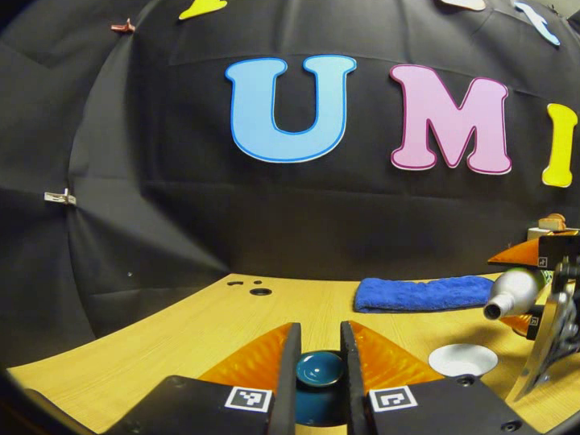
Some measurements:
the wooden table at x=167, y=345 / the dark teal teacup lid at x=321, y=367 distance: 12.5 in
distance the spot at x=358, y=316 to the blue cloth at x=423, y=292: 7.0 in
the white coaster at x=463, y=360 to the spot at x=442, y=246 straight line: 17.4 in
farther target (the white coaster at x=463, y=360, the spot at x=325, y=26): the spot at x=325, y=26
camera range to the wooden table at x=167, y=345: 12.4 in
